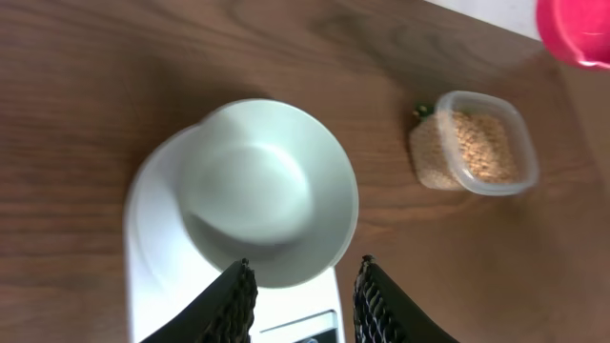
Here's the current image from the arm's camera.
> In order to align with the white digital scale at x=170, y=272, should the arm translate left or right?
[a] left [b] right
a
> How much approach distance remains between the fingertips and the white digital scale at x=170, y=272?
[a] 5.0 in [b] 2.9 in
b
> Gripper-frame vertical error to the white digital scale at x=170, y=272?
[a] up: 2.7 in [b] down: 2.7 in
b
